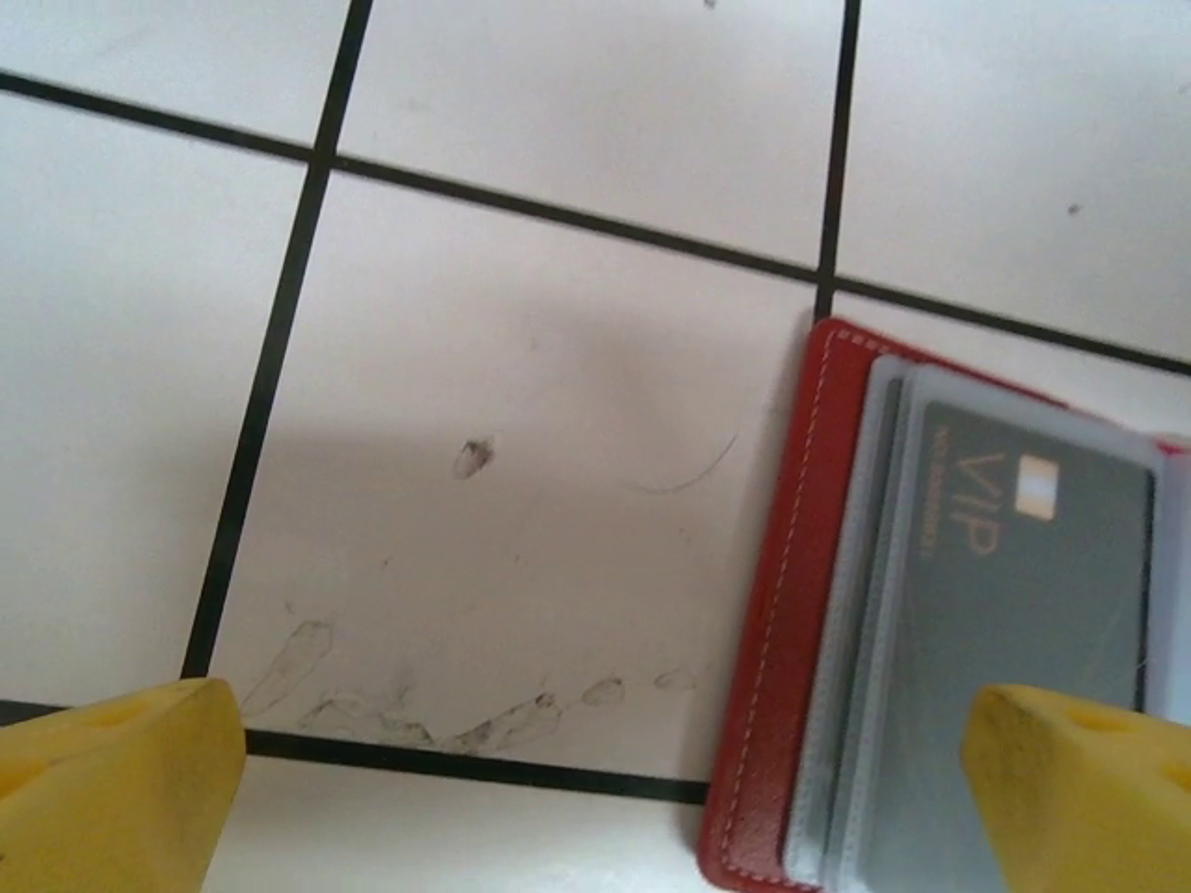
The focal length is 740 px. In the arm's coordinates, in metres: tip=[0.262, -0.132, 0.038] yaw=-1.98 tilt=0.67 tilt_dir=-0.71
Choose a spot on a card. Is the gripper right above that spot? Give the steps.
Card: pixel (1017, 614)
Where the gripper would land: (556, 683)
Error right in the image ≈ 0.083 m
Error up in the image ≈ 0.011 m
Image right, in the arm's axes = (cos(yaw), sin(yaw)) = (cos(-1.98), sin(-1.98)) = (-0.398, -0.917)
Image up, in the arm's axes = (-sin(yaw), cos(yaw)) = (0.917, -0.398)
Move = error right × image right + error up × image up = 0.083 × (-0.398, -0.917) + 0.011 × (0.917, -0.398) = (-0.023, -0.080) m
Goal = tip + move = (0.262, -0.132) + (-0.023, -0.080) = (0.239, -0.212) m
Distance to move = √((-0.023)² + (-0.080)²) = 0.083 m
Lined up (within 0.02 m)? 0.083 ≥ 0.02, so no
